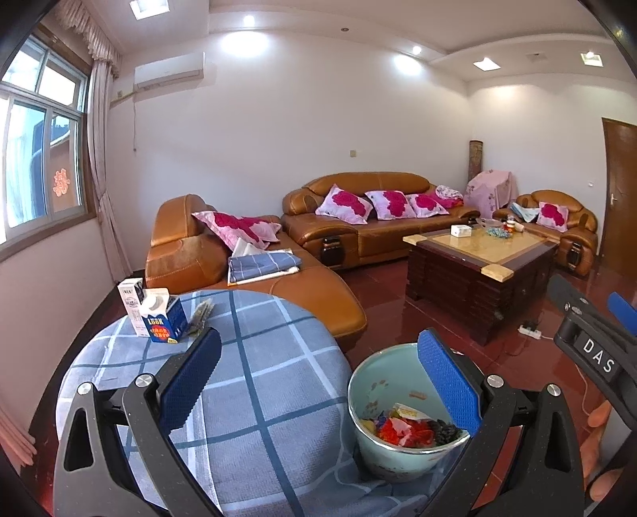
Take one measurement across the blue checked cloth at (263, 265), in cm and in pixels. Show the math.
Physical size ≈ 37.7 cm
Edges: (229, 270), (300, 261)
Size in pixels = √((300 - 229)² + (270 - 261)²) = 72 px
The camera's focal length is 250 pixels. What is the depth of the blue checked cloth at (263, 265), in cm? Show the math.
Depth = focal length · physical size / size in pixels = 250 · 37.7 / 72 = 130.9 cm
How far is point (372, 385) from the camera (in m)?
0.401
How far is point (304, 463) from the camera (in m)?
0.200
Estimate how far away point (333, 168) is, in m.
2.820
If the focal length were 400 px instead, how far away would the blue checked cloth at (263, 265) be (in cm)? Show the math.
Depth = focal length · physical size / size in pixels = 400 · 37.7 / 72 = 209.4 cm
